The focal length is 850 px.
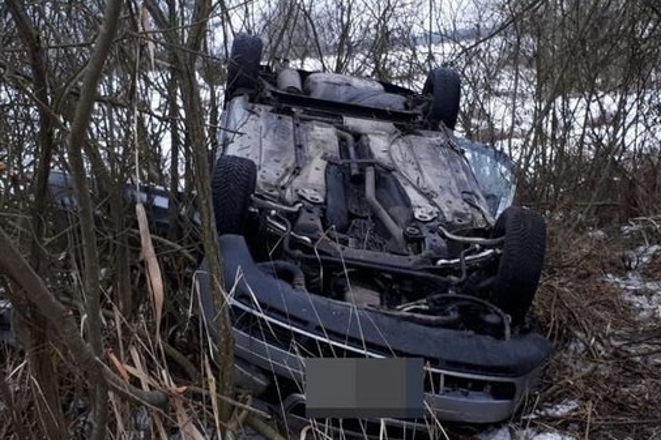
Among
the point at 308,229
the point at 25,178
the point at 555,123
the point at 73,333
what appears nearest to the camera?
the point at 73,333

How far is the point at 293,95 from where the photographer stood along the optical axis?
5.48 m

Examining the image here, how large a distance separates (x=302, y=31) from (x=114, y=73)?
6.81 metres

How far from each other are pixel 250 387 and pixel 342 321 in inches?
17.8

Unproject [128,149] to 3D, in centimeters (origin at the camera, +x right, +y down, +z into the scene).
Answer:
(-80, -28, 343)

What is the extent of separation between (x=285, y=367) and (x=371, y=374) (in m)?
0.34

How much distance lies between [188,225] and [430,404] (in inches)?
55.2

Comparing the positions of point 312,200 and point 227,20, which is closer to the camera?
point 227,20

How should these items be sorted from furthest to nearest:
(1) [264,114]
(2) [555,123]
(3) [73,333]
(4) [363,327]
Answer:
(2) [555,123], (1) [264,114], (4) [363,327], (3) [73,333]

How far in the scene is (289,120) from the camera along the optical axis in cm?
517

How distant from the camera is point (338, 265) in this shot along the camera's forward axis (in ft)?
13.0

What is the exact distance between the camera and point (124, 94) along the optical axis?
9.52 feet

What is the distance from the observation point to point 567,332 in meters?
4.91

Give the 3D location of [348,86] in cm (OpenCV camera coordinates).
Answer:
(12, -90, 577)

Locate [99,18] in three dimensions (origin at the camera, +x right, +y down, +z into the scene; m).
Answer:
(-0.81, -0.71, 3.06)

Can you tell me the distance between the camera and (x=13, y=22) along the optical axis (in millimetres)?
2719

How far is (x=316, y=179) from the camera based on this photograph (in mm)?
4605

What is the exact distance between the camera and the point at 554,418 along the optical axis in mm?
3956

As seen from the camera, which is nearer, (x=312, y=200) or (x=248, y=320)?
(x=248, y=320)

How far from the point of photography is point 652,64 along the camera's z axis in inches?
319

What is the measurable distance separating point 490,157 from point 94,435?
146 inches

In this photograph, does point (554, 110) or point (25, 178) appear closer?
point (25, 178)

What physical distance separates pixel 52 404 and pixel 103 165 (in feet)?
3.15
